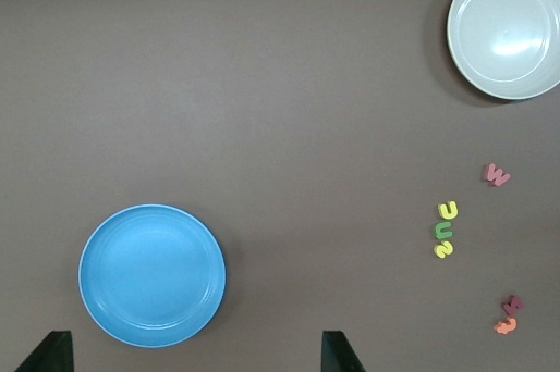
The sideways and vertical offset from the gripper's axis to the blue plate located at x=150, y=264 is 4 inches left and 4 inches down.
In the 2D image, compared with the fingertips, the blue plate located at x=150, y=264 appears higher.
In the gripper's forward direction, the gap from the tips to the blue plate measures 17 inches.
